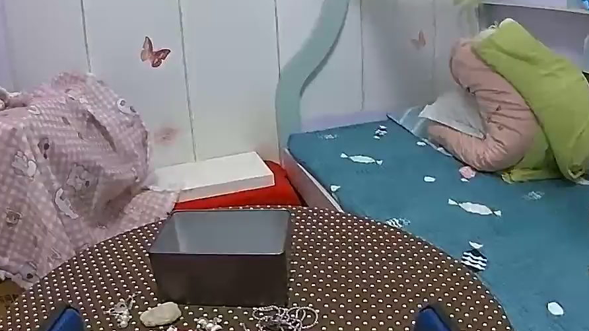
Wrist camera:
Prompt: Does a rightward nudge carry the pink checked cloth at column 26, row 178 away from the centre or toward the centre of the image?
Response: toward the centre

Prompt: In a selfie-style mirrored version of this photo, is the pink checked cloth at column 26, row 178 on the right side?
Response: yes

